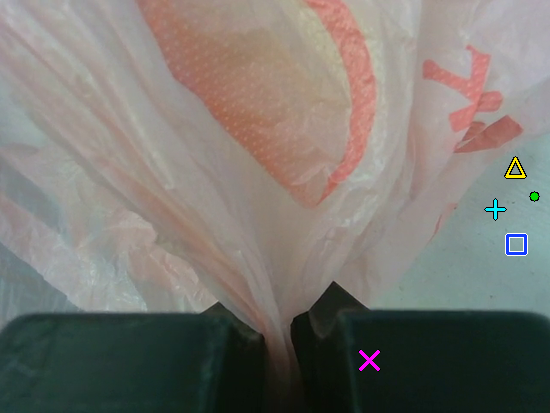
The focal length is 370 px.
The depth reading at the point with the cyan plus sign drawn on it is 0.183 m.
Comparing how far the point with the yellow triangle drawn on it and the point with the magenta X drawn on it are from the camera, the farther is the point with the yellow triangle drawn on it.
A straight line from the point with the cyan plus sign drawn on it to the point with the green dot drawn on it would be 0.019 m long.
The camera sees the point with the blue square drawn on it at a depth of 0.178 m.
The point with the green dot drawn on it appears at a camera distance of 0.174 m.
